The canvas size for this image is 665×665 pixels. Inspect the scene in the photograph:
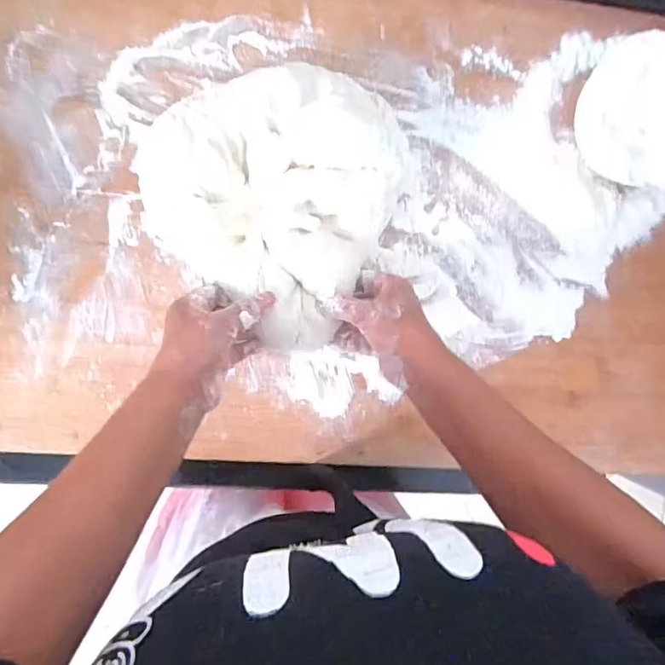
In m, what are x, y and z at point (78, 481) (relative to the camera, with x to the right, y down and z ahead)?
(-0.166, 0.097, 0.337)

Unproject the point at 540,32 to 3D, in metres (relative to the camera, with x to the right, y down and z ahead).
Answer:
(0.223, -0.322, 0.556)

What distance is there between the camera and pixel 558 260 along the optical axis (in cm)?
56.5

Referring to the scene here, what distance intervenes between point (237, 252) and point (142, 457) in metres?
0.21

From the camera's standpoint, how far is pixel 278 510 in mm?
492

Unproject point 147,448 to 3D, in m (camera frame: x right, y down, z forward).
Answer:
(-0.130, 0.081, 0.363)

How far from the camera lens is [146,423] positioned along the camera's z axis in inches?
14.46

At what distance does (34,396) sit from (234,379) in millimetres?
195

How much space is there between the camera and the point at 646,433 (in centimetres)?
59.1

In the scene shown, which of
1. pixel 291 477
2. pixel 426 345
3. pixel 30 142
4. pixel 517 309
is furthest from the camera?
pixel 291 477

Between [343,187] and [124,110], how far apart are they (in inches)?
8.99

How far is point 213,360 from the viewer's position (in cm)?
40.5

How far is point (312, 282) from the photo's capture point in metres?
0.46

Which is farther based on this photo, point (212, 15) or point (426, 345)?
point (212, 15)

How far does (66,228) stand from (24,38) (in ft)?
0.56

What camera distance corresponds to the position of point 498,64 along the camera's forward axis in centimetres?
54.9

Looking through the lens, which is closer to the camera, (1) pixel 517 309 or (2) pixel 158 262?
(2) pixel 158 262

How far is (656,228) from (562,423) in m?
0.25

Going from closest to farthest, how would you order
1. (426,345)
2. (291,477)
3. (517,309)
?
(426,345)
(517,309)
(291,477)

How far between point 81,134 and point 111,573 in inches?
15.34

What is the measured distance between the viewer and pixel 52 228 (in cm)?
49.4

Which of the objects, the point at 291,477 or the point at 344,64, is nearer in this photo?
the point at 344,64

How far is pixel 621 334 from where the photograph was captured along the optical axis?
1.912ft
